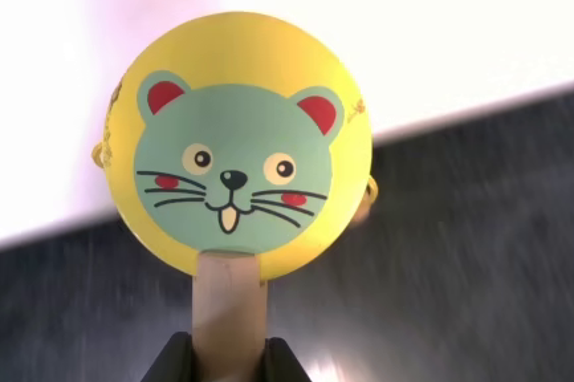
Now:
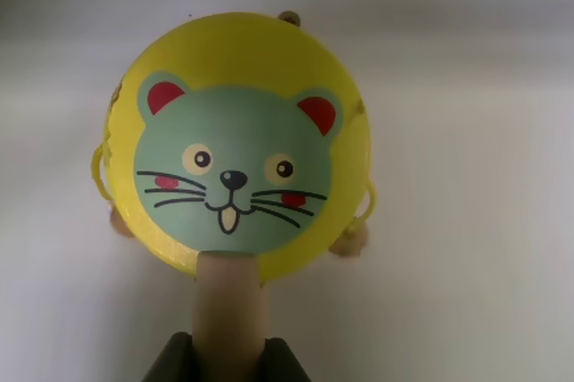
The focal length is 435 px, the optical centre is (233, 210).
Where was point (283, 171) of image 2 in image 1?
moved
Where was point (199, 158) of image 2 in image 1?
moved
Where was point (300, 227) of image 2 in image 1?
moved
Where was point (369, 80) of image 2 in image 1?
out of view
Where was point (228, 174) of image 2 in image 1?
moved
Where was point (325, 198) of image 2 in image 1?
moved
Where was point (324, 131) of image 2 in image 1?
moved
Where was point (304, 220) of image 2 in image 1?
moved
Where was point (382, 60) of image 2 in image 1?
out of view
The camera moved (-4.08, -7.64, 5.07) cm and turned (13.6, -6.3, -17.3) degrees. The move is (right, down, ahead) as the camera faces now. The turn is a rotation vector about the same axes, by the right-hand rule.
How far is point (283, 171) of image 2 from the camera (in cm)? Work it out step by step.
Same point in image 1: it moved, so can't triangulate
Depth by eye ≈ 8.8 cm
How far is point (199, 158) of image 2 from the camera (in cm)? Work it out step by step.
Same point in image 1: it moved, so can't triangulate
Depth by eye ≈ 8.8 cm
